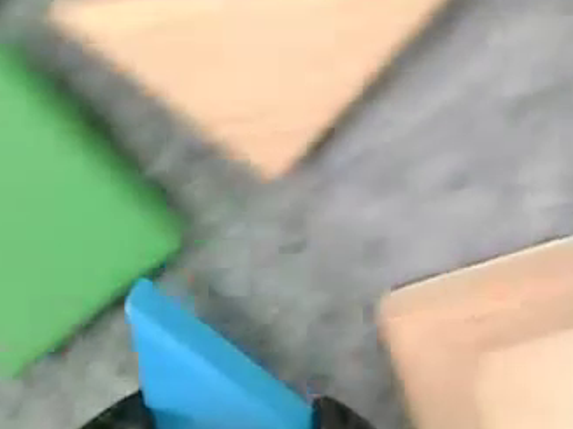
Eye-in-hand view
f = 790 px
[request] Along the viewing direction, how far away is the small light-blue triangle at column 205, row 382 (meters)? Format: JSON
[reply] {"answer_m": 0.108}
[request] What is the distance between the small light-blue triangle at column 205, row 382 and the surface at column 37, row 240, measured point to point (meters)? Format: JSON
[reply] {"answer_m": 0.030}
[request] Range to the surface at column 565, row 186 (meters)? Format: JSON
[reply] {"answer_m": 0.114}
[request] Let me know the depth of the surface at column 7, row 277. Give it in meters. Format: JSON
[reply] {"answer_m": 0.111}
[request] How far off is the surface at column 37, row 240 from whoever took this picture (meters)? Format: JSON
[reply] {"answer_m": 0.108}
[request] How far away does the surface at column 507, row 312 sit from the point where this was shot (meters)? Format: JSON
[reply] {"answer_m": 0.114}
[request] The surface at column 274, row 391: more than 0.25m from the lens or not? Format: JSON
[reply] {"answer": false}
[request] How far would I have to move to get from the surface at column 565, row 186 to the surface at column 7, row 277 in a straight line (meters)? Format: JSON
[reply] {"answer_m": 0.079}
